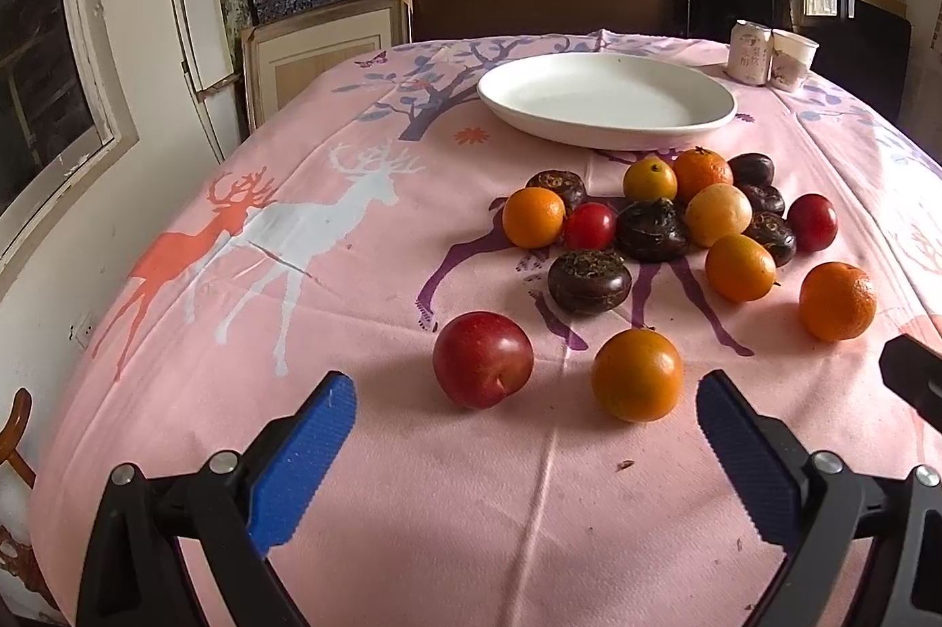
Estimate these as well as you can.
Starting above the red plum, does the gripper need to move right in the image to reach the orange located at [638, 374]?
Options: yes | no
yes
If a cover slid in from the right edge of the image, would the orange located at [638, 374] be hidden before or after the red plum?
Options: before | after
before
